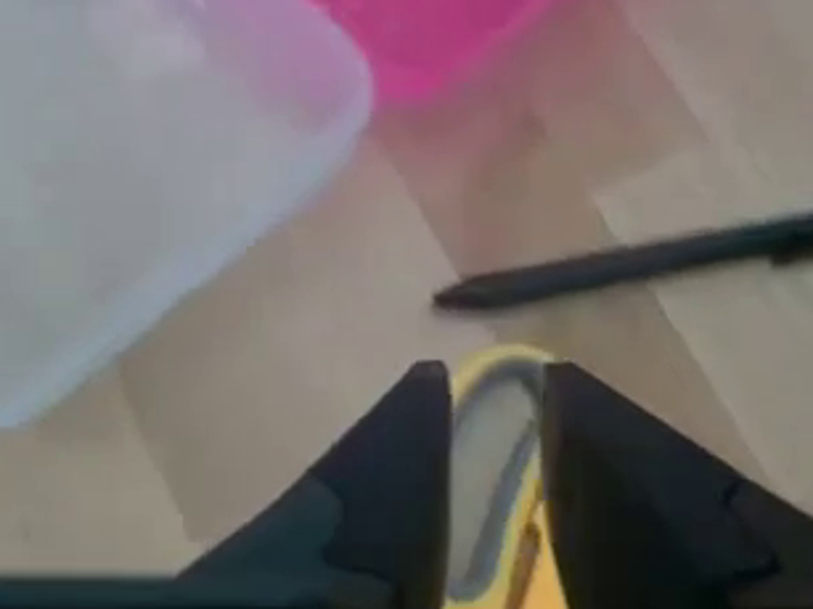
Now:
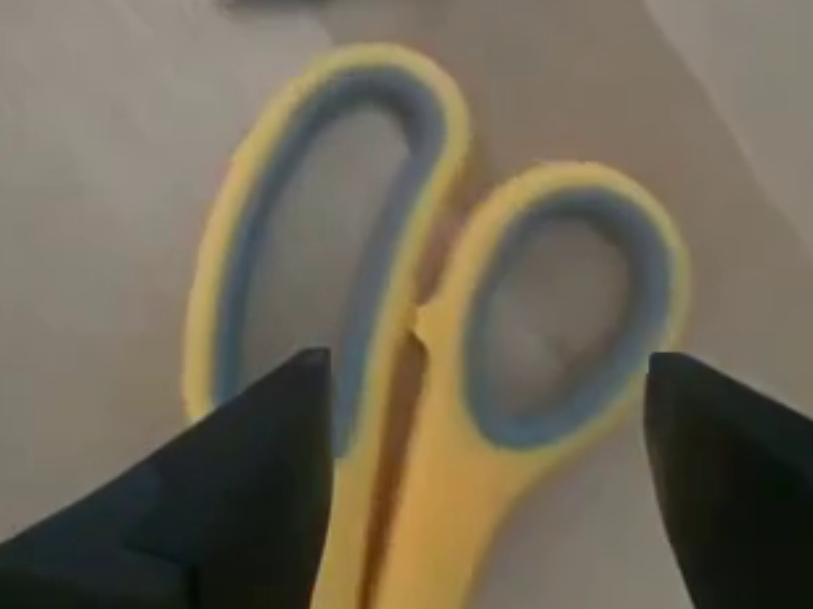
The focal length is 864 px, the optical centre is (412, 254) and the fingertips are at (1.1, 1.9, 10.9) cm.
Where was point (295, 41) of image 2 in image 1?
[475, 336]
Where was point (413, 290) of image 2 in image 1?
[535, 494]
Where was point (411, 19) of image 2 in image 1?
[543, 330]
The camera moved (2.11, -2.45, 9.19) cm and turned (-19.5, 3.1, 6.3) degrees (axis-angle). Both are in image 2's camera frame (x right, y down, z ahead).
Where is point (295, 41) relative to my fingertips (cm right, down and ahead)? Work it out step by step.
Same point in image 1: (475, 336)
Lens distortion: small
Without the rotation = (475, 336) rotated by (19.5, -3.1, -6.3) degrees = (421, 33)
Disparity in x = 421 - 295 = 126 px
Pixels from centre = 421 - 412 = 9 px
Depth = (focal length · move right - pixels from centre · move ahead) / disparity = (864 · 2.11 - 9 · 9.19) / 126 = (1823.04 - 82.71) / 126 = 1740.33 / 126 = 13.8 cm
Right of the camera = (x - centre x) · depth / focal length = (295 - 412) · 13.8 / 864 = -1.9 cm
Down from the camera = (y - centre y) · depth / focal length = (41 - 254) · 13.8 / 864 = -3.4 cm
Offset = (right, down, depth) - fingertips = (-1.9, -3.4, 13.8) - (1.1, 1.9, 10.9) = (-3.0, -5.3, 2.9) cm
Is that point where the fingertips would close? no
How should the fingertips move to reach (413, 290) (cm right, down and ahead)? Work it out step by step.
Same point in image 1: (535, 494)
Lens distortion: small
Without the rotation = (535, 494) rotated by (19.5, -3.1, -6.3) degrees = (493, 182)
Disparity in y = 182 - 290 = -108 px
Pixels from centre = 182 - 254 = -72 px
Depth = (focal length · move down - pixels from centre · move ahead) / disparity = (864 · (-2.45) - (-72) · 9.19) / (-108) = (-2116.8 - (-661.68)) / (-108) = -1455.12 / (-108) = 13.5 cm
Right of the camera = (x - centre x) · depth / focal length = (413 - 412) · 13.5 / 864 = 0.0 cm
Down from the camera = (y - centre y) · depth / focal length = (290 - 254) · 13.5 / 864 = 0.6 cm
Offset = (right, down, depth) - fingertips = (0.0, 0.6, 13.5) - (1.1, 1.9, 10.9) = (-1.1, -1.3, 2.6) cm
Is that point where the fingertips would close? no
